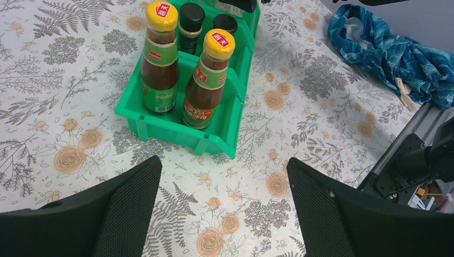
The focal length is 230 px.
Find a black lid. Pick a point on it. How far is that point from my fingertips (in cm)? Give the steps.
Where the fingertips would meet: at (224, 159), depth ≈ 14.9 cm
Black lid: at (224, 21), depth ≈ 37.3 cm
Ahead = object depth - fingertip depth = 37.3 - 14.9 = 22.4 cm
Right of the fingertips ≈ -0.4 cm
Down from the fingertips ≈ -19.6 cm
Distance = √(ahead² + right² + down²) = √(22.4² + (-0.4)² + (-19.6)²) = 29.8 cm
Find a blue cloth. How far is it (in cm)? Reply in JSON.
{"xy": [391, 62], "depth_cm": 56.7}
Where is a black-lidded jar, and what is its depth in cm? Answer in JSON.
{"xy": [191, 12], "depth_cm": 36.1}
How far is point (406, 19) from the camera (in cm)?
60.5
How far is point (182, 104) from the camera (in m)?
0.41
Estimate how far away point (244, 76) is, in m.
0.42
